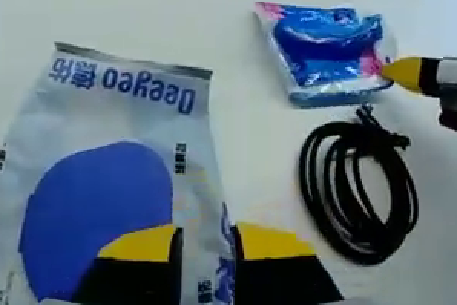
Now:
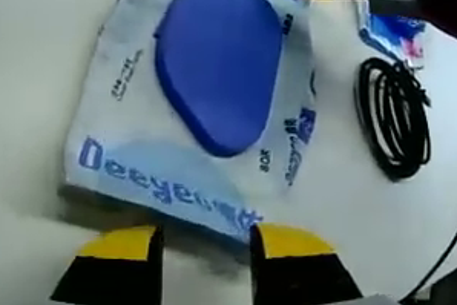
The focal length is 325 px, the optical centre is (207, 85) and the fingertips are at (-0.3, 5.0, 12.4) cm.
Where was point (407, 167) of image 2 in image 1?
[387, 243]
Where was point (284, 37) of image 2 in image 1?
[177, 178]
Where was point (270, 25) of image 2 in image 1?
[155, 173]
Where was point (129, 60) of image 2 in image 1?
[1, 291]
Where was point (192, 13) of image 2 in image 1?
[53, 206]
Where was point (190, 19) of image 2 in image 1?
[52, 214]
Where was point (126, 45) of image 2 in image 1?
out of view
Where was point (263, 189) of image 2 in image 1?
out of view
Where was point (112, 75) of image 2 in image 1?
out of view
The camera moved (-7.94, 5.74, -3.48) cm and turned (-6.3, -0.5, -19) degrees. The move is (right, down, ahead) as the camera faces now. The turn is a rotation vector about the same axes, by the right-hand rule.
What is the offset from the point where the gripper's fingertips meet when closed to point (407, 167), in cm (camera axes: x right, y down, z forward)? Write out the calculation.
Match in image 1: (387, 243)
Lens distortion: too large to triangulate
Depth by eye ~ 22.9 cm
Right of the camera ~ 16.8 cm
Down from the camera ~ 6.9 cm
From the fingertips = (right, down, depth) - fingertips = (16.8, 6.9, 22.9) - (-0.3, 5.0, 12.4) = (17.1, 1.9, 10.5) cm
Between the fingers? no
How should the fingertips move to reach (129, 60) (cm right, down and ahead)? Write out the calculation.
Match in image 1: (1, 291)
Lens distortion: too large to triangulate
Depth by eye ~ 14.5 cm
Right of the camera = (x - centre x) * depth / focal length = (129 - 207) * 14.5 / 325 = -3.5 cm
Down from the camera = (y - centre y) * depth / focal length = (60 - 85) * 14.5 / 325 = -1.1 cm
From the fingertips = (right, down, depth) - fingertips = (-3.5, -1.1, 14.5) - (-0.3, 5.0, 12.4) = (-3.2, -6.1, 2.1) cm
Between the fingers? no
